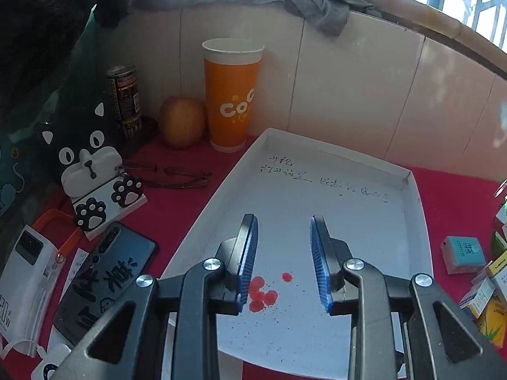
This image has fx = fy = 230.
1. Would a 15 cm slot accommodate the orange cup widthwise?
Yes
2. As seen in the photo, which lies farther from the camera: the white tray or the orange cup?
The white tray
